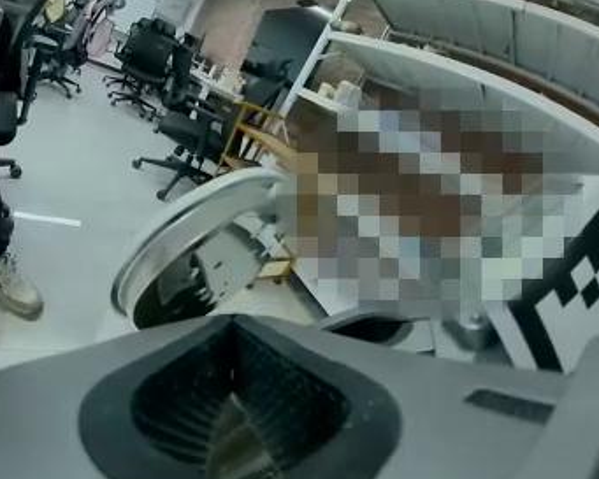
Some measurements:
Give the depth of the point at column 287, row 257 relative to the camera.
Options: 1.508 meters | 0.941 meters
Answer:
1.508 meters
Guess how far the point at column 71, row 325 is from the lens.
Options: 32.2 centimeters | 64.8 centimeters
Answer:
64.8 centimeters
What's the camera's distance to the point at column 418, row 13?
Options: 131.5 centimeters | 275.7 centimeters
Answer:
131.5 centimeters
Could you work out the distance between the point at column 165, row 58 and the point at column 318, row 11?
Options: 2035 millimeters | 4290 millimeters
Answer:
2035 millimeters
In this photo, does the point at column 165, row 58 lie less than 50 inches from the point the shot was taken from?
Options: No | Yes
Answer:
No
